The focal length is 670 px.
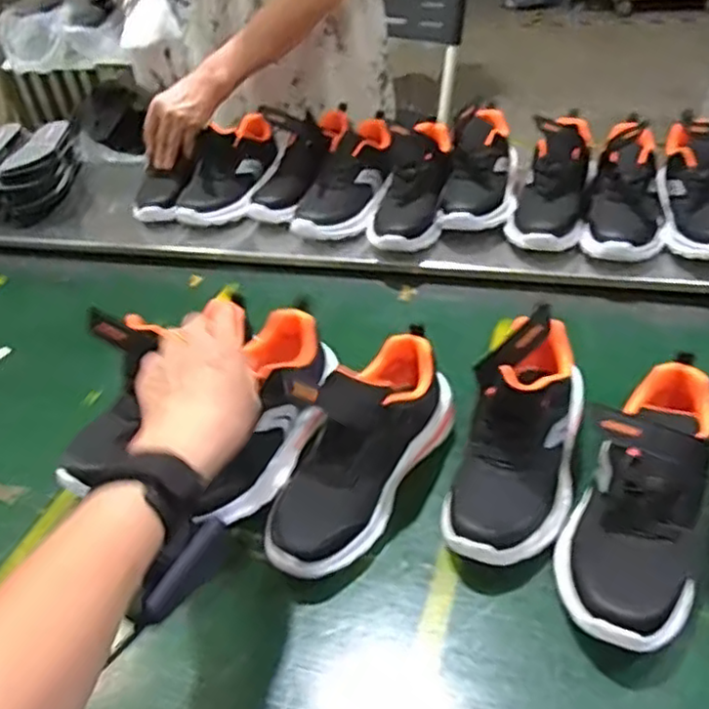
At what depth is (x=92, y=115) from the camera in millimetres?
2551

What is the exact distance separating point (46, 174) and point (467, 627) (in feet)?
2.893

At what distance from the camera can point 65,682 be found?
10.70 inches

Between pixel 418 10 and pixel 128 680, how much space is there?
1482 millimetres

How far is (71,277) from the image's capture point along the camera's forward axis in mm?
877

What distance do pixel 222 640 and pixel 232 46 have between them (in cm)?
72.8

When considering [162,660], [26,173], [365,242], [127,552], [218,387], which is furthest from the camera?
[26,173]

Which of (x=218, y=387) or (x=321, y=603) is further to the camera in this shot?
(x=321, y=603)

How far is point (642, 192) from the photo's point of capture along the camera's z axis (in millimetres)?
762

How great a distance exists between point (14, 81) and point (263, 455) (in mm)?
2540

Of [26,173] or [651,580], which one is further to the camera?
[26,173]

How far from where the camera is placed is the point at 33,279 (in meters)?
0.912

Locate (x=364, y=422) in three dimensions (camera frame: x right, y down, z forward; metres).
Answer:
(0.008, 0.052, 0.521)

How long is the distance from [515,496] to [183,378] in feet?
0.842

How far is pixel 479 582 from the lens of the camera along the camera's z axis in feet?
1.661

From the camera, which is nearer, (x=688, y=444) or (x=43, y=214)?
(x=688, y=444)

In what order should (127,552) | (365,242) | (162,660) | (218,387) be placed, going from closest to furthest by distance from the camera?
1. (127,552)
2. (218,387)
3. (162,660)
4. (365,242)

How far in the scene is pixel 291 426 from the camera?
588 mm

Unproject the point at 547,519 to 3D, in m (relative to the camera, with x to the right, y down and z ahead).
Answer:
(0.147, 0.126, 0.514)

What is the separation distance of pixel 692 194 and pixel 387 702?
23.77 inches

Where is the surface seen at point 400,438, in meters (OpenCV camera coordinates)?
(0.038, 0.069, 0.552)

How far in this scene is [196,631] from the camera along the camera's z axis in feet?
1.626

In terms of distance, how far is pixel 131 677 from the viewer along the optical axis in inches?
18.26
